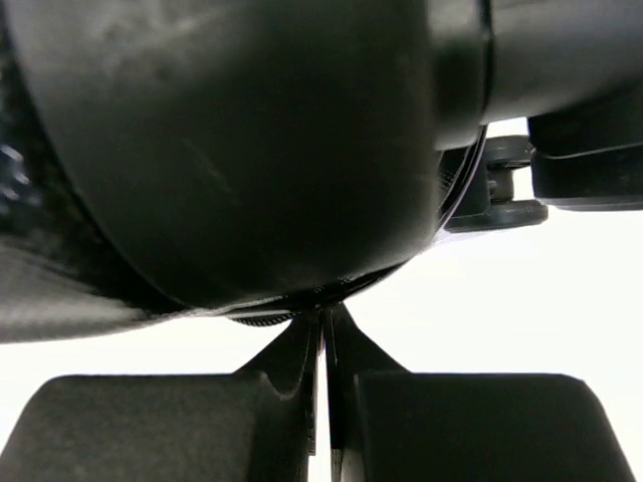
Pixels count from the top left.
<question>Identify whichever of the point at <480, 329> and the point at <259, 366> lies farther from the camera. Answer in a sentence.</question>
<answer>I'd go with the point at <480, 329>.</answer>
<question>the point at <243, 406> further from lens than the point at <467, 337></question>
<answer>nope</answer>
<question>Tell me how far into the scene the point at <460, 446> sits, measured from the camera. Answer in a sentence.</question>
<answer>The point at <460, 446> sits about 3.0 centimeters away.</answer>
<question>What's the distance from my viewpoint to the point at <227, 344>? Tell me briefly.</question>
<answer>Somewhere near 26.2 centimeters.</answer>
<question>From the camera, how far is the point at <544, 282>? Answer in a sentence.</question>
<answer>It's about 23.2 centimeters away.</answer>
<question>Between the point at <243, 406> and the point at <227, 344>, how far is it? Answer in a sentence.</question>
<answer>My estimate is 24.3 centimeters.</answer>
